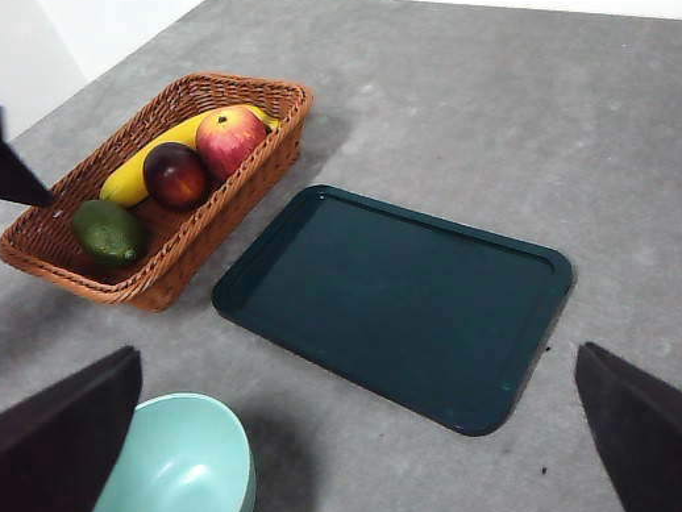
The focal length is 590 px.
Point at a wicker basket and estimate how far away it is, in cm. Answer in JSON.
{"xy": [38, 245], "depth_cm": 56.8}
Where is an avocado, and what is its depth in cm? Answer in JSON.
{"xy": [108, 232], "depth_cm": 54.5}
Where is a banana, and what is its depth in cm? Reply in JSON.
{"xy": [124, 188], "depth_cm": 59.6}
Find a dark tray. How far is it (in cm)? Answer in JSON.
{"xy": [424, 308], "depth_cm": 46.2}
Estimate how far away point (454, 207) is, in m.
0.538
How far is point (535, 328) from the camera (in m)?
0.425
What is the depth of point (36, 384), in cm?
49.7
